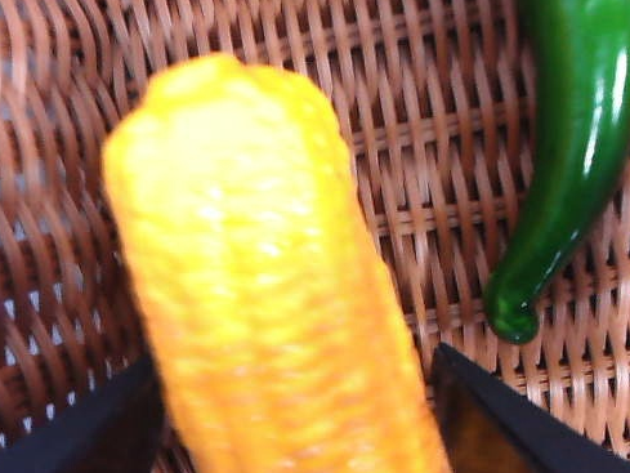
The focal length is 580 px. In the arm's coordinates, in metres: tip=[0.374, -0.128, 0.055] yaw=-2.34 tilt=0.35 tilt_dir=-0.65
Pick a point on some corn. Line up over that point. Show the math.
Corn: pixel (267, 338)
Spot straight below the gripper: (306, 363)
Error right in the picture ≈ -0.005 m
Error up in the picture ≈ 0.011 m
Picture right, in the arm's axes = (cos(yaw), sin(yaw)) = (cos(-2.34), sin(-2.34)) = (-0.696, -0.718)
Picture up, in the arm's axes = (-sin(yaw), cos(yaw)) = (0.718, -0.696)
Move = error right * picture right + error up * picture up = -0.005 * (-0.696, -0.718) + 0.011 * (0.718, -0.696) = (0.011, -0.004) m
New position = tip + move = (0.374, -0.128) + (0.011, -0.004) = (0.385, -0.132) m
Distance to move = sqrt(0.011^2 + (-0.004)^2) = 0.012 m
Lined up before moving (within 0.02 m)? 0.012 < 0.02, so yes
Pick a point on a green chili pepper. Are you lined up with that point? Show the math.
Green chili pepper: pixel (571, 119)
Spot straight below the gripper: (306, 363)
Error right in the picture ≈ 0.054 m
Error up in the picture ≈ 0.051 m
Picture right, in the arm's axes = (cos(yaw), sin(yaw)) = (cos(-2.34), sin(-2.34)) = (-0.696, -0.718)
Picture up, in the arm's axes = (-sin(yaw), cos(yaw)) = (0.718, -0.696)
Move = error right * picture right + error up * picture up = 0.054 * (-0.696, -0.718) + 0.051 * (0.718, -0.696) = (-0.001, -0.074) m
New position = tip + move = (0.374, -0.128) + (-0.001, -0.074) = (0.373, -0.202) m
Distance to move = sqrt((-0.001)^2 + (-0.074)^2) = 0.074 m
Lined up (within 0.02 m)? 0.074 >= 0.02, so no
